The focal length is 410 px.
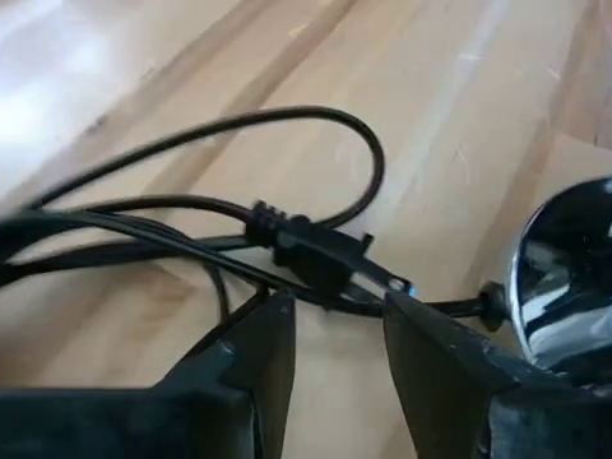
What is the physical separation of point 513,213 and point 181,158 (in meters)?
0.13

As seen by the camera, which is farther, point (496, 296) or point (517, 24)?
point (517, 24)

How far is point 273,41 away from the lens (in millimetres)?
215

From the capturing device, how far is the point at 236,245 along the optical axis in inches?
5.41

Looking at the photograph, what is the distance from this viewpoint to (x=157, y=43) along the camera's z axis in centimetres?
20.7

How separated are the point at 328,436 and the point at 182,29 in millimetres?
204

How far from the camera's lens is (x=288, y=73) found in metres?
0.20

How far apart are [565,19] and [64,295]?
0.29 m

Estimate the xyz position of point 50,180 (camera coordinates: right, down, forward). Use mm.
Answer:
(-100, -19, 157)

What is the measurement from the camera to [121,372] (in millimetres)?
120

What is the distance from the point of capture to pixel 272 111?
0.18 meters

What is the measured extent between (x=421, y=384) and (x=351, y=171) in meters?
0.10

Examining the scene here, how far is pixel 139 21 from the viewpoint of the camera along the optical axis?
0.715 ft

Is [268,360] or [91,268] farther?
[91,268]

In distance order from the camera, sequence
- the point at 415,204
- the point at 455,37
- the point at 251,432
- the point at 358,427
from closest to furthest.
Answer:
the point at 251,432, the point at 358,427, the point at 415,204, the point at 455,37

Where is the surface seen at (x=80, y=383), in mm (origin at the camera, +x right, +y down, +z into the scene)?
(-66, 45, 117)

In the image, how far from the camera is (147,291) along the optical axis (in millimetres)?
134
